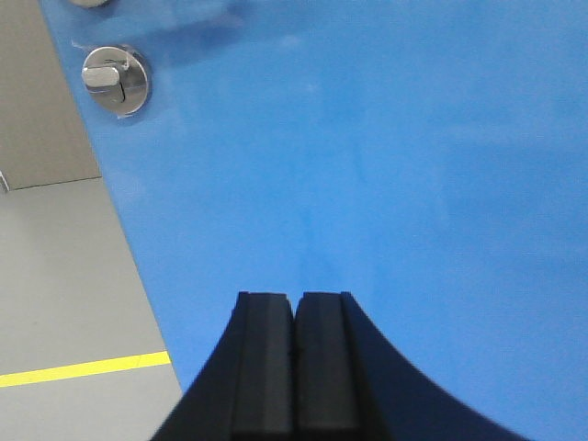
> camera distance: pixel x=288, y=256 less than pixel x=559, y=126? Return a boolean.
False
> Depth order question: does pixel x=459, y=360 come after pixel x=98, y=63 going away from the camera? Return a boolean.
True
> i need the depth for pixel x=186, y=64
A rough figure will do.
About 0.36 m.
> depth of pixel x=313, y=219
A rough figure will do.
About 0.41 m.
